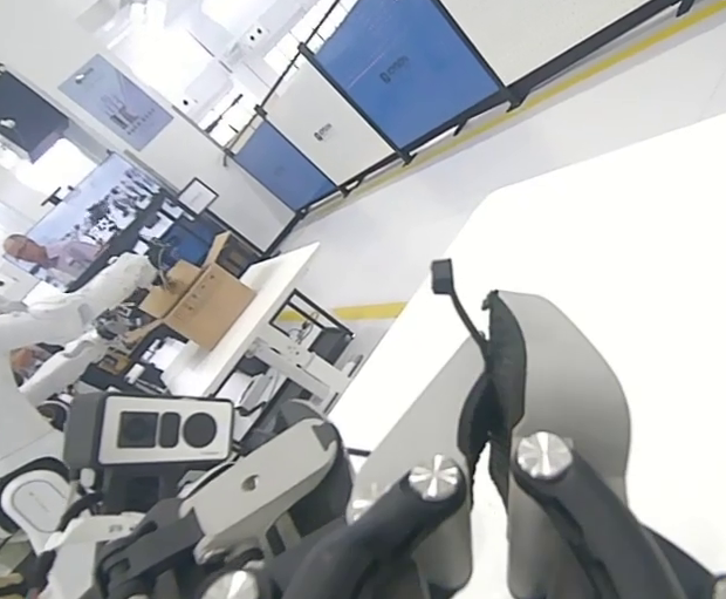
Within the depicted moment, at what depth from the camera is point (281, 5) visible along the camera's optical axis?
17.021 ft

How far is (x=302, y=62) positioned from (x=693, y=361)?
13.862 feet

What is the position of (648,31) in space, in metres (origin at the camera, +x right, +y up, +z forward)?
(1.306, 1.224, 2.237)

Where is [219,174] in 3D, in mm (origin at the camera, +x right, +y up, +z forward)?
(-1138, 1093, 5246)

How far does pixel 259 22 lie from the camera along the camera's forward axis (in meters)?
5.272

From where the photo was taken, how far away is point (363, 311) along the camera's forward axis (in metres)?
2.878

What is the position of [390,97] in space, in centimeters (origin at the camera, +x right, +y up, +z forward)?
(26.8, 139.0, 384.6)

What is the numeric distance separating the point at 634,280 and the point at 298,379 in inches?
56.62

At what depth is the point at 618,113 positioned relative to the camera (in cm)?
198.8

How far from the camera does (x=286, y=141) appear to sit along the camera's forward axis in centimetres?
497.0

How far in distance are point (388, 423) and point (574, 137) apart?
2.054 metres

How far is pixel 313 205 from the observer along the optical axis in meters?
5.524

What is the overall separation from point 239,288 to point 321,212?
3.529m

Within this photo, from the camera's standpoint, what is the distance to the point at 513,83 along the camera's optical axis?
3.046 meters

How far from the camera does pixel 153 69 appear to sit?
538.3 cm

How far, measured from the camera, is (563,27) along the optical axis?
2.564 m
